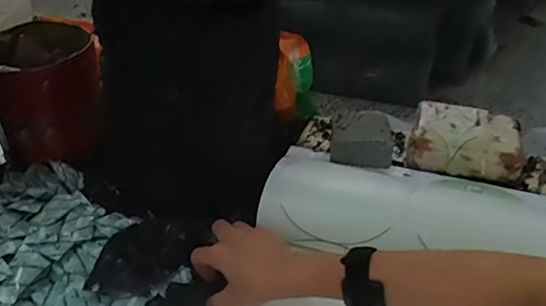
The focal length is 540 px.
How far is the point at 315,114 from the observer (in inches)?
34.38

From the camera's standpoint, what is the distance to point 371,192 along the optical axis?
69.5cm

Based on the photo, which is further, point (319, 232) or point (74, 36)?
point (74, 36)

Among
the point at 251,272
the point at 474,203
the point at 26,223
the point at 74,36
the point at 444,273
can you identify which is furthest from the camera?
the point at 74,36

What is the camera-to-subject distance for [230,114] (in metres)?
0.60

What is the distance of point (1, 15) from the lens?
6.247 feet

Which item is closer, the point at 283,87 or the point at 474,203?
the point at 474,203

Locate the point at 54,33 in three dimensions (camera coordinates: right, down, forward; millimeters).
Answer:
(-323, -177, 791)

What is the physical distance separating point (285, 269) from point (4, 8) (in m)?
1.79

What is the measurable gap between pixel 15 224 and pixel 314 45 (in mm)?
2110

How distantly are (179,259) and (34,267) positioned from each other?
0.517 ft

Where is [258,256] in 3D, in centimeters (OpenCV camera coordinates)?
(-1.4, 10.2, 52.7)

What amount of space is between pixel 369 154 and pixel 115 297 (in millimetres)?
372

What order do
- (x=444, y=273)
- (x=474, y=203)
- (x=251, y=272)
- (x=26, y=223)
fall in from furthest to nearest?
(x=474, y=203), (x=26, y=223), (x=251, y=272), (x=444, y=273)

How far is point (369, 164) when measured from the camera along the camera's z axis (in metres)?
0.74

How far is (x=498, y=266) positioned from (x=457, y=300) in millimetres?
41

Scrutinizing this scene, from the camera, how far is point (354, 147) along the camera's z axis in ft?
2.43

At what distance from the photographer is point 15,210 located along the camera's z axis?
63.1 cm

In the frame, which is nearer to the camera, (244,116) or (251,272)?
(251,272)

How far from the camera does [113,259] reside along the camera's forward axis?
59.2 cm

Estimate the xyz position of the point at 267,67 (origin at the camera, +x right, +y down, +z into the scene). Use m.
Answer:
(-0.006, -0.098, 0.619)

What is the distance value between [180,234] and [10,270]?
0.611 feet

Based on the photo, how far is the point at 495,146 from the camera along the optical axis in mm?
733
